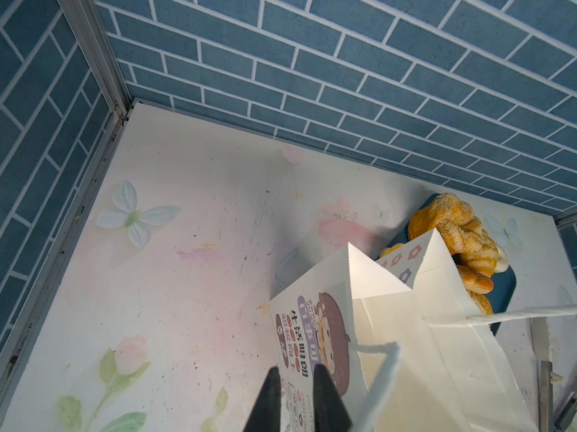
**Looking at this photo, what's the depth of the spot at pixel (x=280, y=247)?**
about 18.1 inches

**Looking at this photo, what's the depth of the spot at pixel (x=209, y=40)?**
about 17.0 inches

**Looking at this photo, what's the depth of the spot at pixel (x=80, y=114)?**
about 17.8 inches

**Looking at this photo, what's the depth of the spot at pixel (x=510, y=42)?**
about 14.9 inches

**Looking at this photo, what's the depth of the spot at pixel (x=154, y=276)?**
about 15.2 inches

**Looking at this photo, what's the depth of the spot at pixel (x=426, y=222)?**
about 18.0 inches

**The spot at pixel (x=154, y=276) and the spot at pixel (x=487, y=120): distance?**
about 26.6 inches

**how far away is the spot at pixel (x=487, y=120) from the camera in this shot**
about 19.3 inches

